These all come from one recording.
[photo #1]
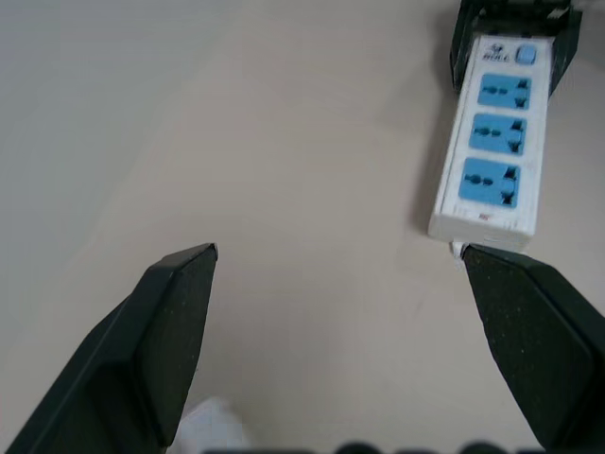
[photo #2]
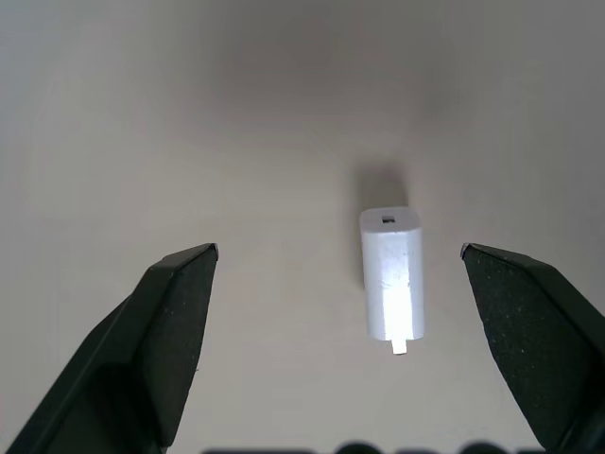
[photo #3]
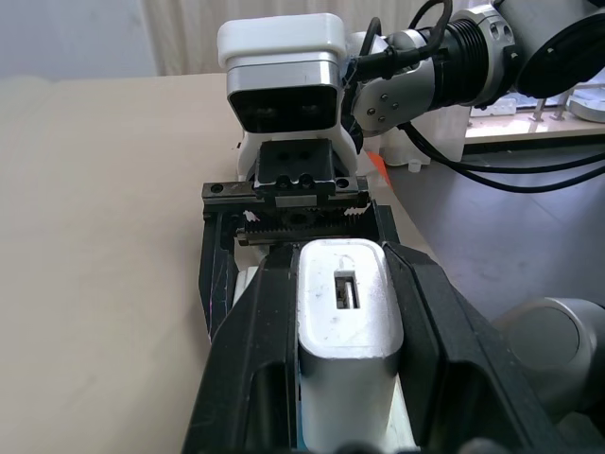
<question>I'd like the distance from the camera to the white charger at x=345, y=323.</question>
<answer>8 centimetres</answer>
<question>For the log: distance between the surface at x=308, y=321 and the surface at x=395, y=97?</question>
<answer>19 centimetres</answer>
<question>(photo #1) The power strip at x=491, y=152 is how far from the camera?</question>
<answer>23 centimetres</answer>
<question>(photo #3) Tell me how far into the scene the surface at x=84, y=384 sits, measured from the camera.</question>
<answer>15 centimetres</answer>
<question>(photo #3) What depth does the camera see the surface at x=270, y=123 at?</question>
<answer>15 centimetres</answer>
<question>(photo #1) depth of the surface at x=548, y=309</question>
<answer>7 centimetres</answer>
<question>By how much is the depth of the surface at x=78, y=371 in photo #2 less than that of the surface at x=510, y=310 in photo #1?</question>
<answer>2 centimetres</answer>
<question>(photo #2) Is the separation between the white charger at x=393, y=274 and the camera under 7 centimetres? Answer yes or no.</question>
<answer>No</answer>
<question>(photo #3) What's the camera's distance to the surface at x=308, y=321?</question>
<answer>8 centimetres</answer>
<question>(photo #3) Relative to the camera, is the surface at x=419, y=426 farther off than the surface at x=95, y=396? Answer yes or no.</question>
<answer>No</answer>
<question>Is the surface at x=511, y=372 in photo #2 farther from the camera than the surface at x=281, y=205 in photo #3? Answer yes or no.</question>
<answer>No</answer>
